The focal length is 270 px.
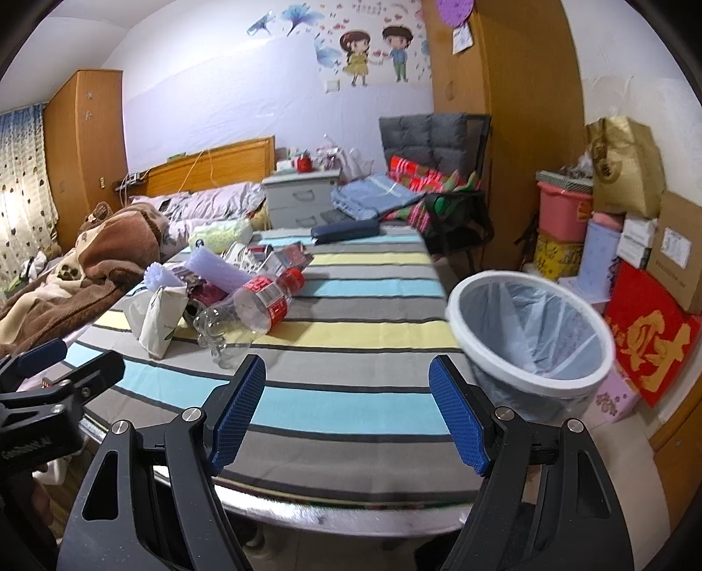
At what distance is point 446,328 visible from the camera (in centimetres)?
27.7

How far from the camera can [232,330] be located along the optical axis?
0.237 meters

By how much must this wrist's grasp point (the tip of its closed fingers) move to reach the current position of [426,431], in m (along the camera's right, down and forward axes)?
(0.060, 0.067, 0.044)

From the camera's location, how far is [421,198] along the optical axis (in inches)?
31.59

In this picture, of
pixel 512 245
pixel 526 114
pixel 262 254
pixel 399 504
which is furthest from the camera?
pixel 512 245

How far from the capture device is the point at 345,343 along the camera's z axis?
0.271m

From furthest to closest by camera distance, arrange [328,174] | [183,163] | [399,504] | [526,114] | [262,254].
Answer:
[183,163], [328,174], [526,114], [262,254], [399,504]

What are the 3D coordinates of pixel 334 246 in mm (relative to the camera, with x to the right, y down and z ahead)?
(-18, -86, 513)

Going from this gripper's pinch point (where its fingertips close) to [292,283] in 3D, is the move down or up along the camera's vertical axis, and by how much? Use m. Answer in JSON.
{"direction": "up", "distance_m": 0.047}

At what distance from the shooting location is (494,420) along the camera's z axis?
68mm

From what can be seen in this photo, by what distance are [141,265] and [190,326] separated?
1.910ft

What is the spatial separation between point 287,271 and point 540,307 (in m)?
0.382

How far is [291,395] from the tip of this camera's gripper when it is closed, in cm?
11.0

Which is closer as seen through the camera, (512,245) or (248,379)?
(248,379)

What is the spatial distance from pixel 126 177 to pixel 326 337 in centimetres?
225.5

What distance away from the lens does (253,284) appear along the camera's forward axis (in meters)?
0.274

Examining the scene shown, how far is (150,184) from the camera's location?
5.050 ft

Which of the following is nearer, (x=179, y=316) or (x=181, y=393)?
(x=181, y=393)

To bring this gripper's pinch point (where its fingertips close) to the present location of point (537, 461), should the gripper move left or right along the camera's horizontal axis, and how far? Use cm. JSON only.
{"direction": "right", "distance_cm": 5.9}

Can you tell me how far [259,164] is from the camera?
58.22 inches

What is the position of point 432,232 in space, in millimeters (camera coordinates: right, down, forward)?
(259, -172, 748)

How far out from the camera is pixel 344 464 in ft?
0.515

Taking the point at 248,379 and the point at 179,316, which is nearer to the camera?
the point at 248,379

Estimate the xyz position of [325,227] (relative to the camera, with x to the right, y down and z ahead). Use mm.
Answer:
(-37, -130, 542)

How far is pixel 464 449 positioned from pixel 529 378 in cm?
17.1

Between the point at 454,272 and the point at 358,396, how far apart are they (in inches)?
50.33

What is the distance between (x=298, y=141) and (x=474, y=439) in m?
1.750
